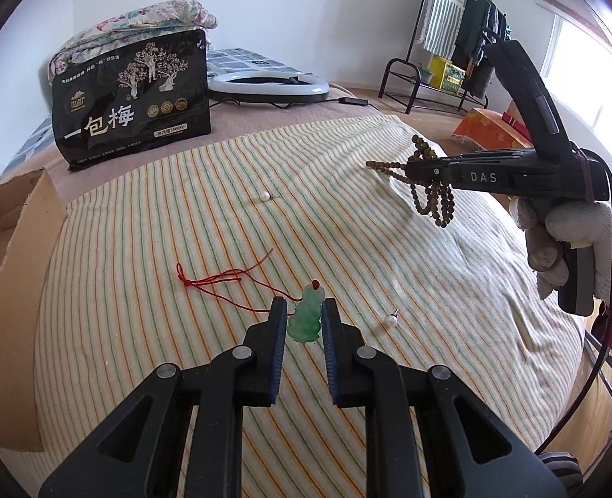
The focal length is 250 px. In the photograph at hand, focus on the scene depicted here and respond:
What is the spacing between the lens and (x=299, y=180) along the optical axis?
24.2 cm

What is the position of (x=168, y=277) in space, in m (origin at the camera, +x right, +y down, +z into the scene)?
(-0.100, 0.021, 0.158)

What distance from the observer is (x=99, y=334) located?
11.9cm

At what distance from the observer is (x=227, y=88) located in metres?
0.348

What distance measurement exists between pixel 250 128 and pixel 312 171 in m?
0.136

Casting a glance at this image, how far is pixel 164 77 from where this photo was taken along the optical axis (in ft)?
0.722

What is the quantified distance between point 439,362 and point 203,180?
0.860 ft

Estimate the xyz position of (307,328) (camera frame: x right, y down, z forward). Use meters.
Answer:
(0.001, 0.039, 0.116)

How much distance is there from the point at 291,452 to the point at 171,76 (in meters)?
0.391

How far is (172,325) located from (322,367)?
10.0cm

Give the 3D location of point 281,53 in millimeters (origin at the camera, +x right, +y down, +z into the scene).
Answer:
(-159, -1306, 1264)

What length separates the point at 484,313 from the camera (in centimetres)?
17.6

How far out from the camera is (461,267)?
206 millimetres

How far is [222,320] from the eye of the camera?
0.147 meters

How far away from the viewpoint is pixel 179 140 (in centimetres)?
28.0

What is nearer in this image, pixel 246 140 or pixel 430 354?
pixel 430 354

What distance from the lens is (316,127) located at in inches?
13.09

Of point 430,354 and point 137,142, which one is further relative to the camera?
point 137,142

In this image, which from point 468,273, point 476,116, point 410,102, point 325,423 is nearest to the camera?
point 325,423

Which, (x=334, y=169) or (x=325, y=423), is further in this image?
(x=334, y=169)

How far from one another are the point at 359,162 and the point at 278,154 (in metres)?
0.098

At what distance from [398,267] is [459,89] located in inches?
94.52

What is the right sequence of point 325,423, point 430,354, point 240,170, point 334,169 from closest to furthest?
point 325,423
point 430,354
point 240,170
point 334,169
